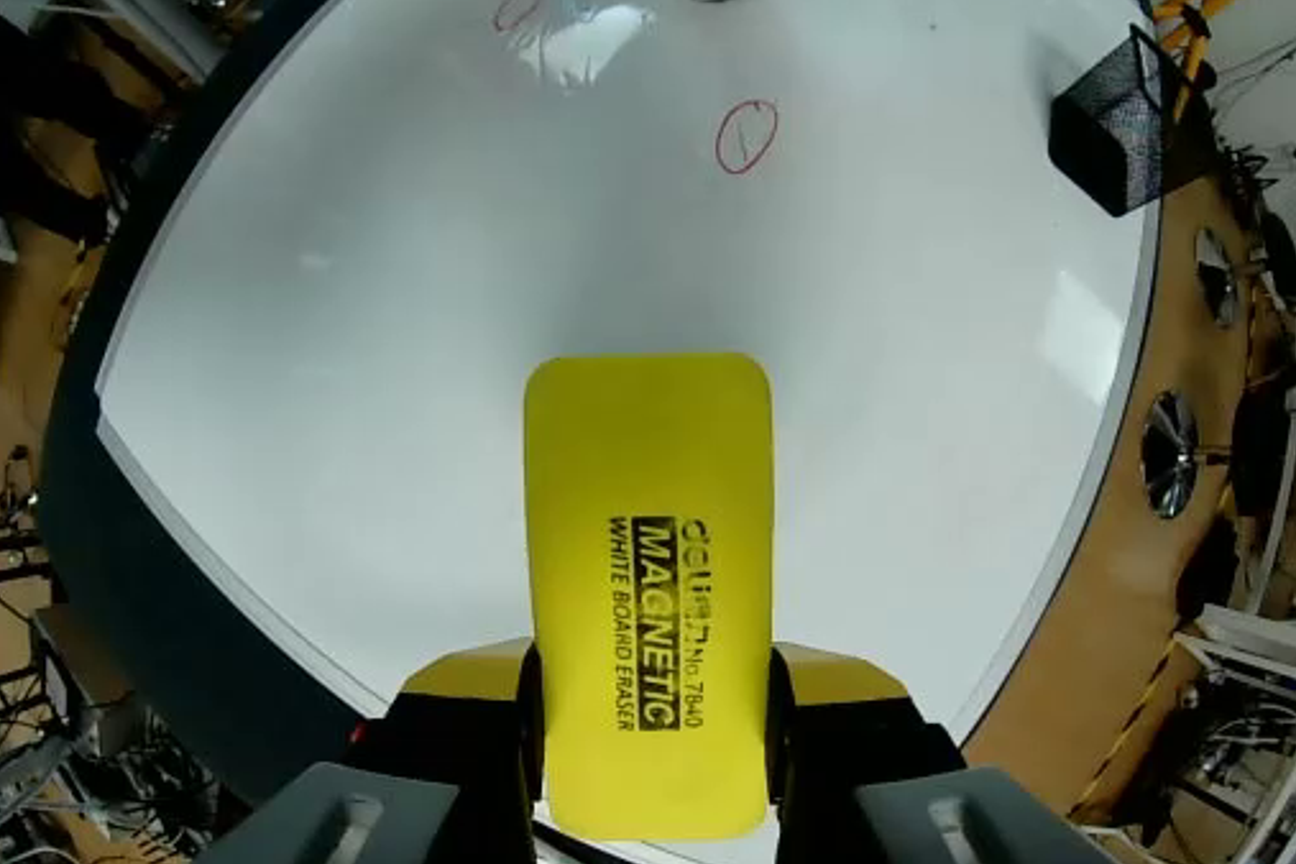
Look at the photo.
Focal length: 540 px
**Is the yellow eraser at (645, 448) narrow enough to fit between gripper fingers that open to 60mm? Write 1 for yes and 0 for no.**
1

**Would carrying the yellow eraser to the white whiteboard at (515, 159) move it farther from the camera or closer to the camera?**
farther

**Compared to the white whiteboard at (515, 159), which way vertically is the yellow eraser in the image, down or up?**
down

